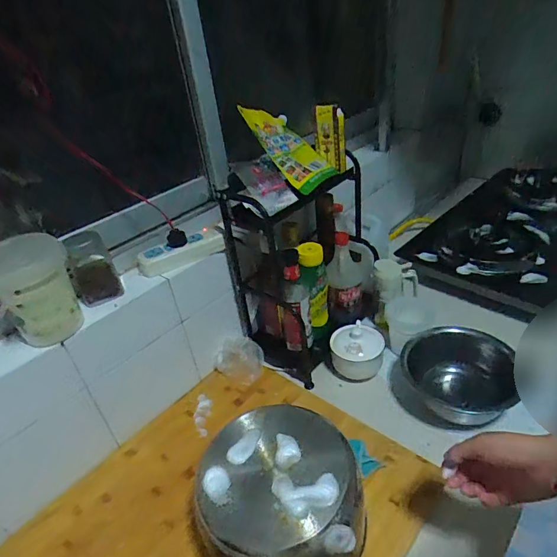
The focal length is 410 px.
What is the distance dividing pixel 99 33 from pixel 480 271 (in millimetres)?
998

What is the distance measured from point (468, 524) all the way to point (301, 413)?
29.0 centimetres

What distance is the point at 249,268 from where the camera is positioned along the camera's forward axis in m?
0.826

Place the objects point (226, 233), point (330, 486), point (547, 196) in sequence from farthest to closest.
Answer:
point (547, 196), point (226, 233), point (330, 486)

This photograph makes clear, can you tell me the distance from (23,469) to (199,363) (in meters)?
0.351

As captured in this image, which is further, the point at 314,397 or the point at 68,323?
the point at 314,397

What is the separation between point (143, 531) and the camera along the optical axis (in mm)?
634

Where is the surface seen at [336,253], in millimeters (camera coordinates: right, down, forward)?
(131, -56, 932)

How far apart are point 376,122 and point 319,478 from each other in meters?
1.058

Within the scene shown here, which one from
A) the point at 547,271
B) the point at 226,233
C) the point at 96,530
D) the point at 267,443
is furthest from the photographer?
the point at 547,271

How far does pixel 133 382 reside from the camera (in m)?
0.784

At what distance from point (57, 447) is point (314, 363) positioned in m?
0.521

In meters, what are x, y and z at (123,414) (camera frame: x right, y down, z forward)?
(-0.292, 0.257, 0.774)

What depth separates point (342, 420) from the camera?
79.2cm

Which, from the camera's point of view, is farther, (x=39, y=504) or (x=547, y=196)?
(x=547, y=196)

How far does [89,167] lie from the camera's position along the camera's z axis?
1.010 metres

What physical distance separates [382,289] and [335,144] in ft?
1.119

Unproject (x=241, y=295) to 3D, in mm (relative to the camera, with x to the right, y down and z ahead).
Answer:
(-78, 37, 867)

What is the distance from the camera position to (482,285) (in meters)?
0.986

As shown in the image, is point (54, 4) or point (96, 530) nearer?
point (96, 530)

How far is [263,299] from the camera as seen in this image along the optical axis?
2.859 ft

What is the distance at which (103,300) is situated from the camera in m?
0.719

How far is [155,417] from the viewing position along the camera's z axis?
833 millimetres
